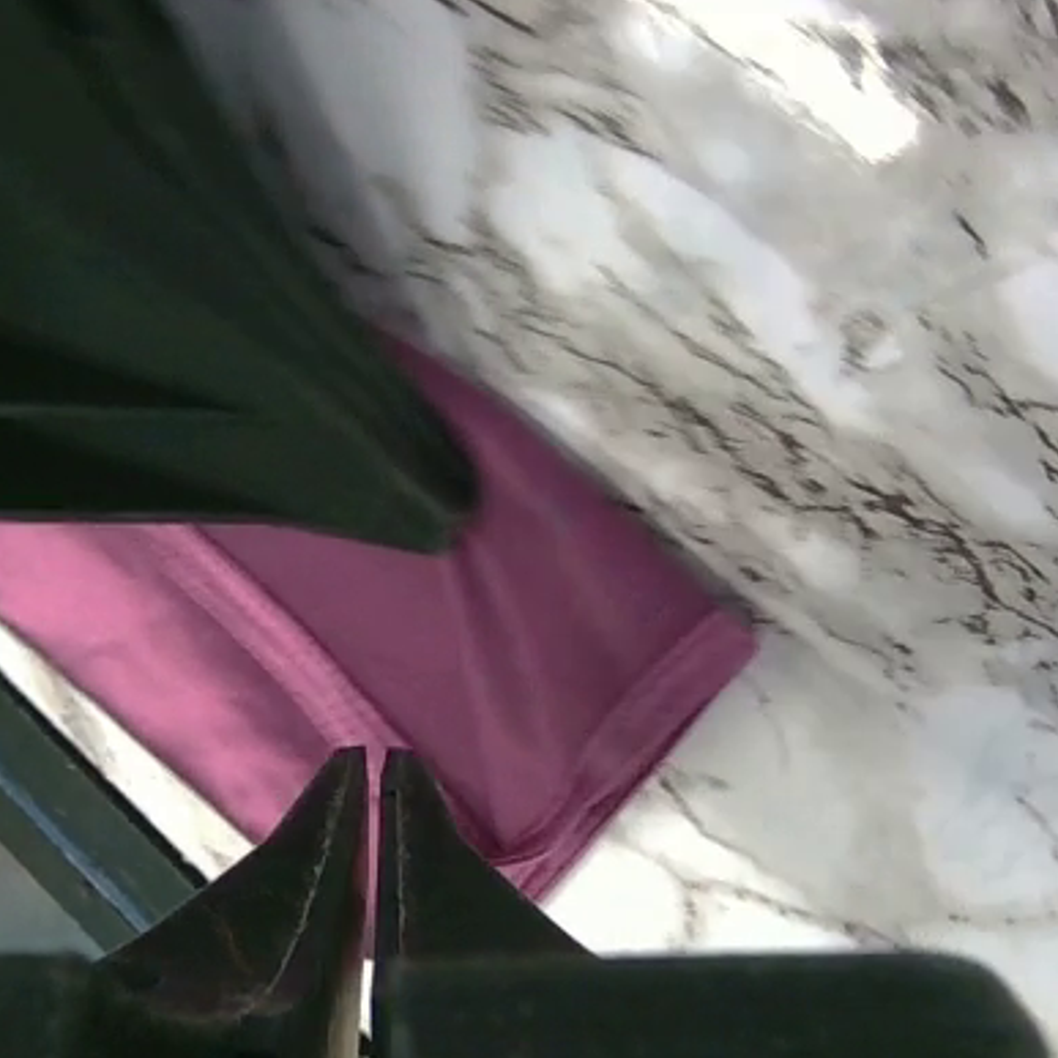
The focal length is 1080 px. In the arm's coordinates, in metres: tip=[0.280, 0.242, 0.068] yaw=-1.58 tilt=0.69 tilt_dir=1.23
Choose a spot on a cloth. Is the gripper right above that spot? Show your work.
Cloth: at (542, 654)
Where the gripper would land: (525, 640)
Gap right in the image: about 0.003 m
Gap up in the image: about -0.001 m
Image right, in the arm's axes = (cos(yaw), sin(yaw)) = (cos(-1.58), sin(-1.58)) = (-0.009, -1.000)
Image up, in the arm's axes = (-sin(yaw), cos(yaw)) = (1.000, -0.009)
Move = gap right * image right + gap up * image up = 0.003 * (-0.009, -1.000) + (-0.001) * (1.000, -0.009) = (-0.001, -0.003) m
Target = tip + move = (0.280, 0.242) + (-0.001, -0.003) = (0.279, 0.239) m
Distance to move = sqrt((-0.001)^2 + (-0.003)^2) = 0.003 m
Lined up (within 0.02 m)? 0.003 < 0.02, so yes
